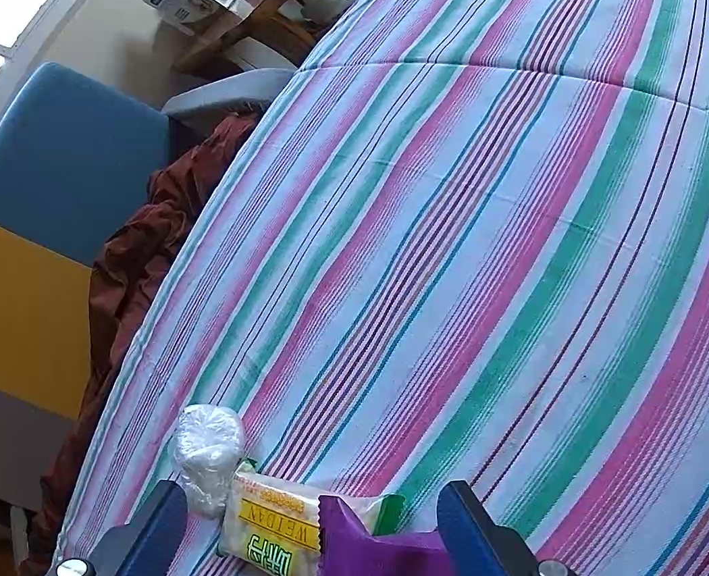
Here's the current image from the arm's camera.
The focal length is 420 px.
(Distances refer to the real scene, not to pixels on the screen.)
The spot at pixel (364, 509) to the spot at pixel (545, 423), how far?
82 mm
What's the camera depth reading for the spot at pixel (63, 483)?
395 mm
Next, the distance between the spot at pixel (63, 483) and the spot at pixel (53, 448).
601 mm
